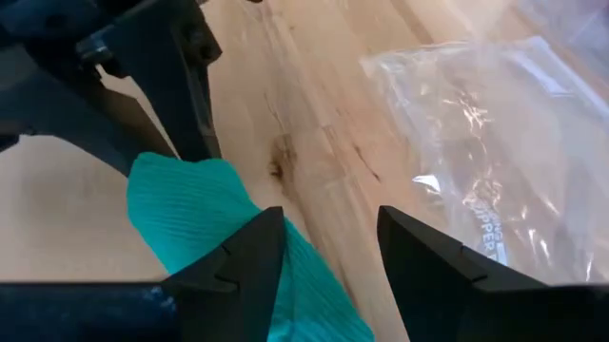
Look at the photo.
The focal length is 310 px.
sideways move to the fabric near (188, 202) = Left by 2 in.
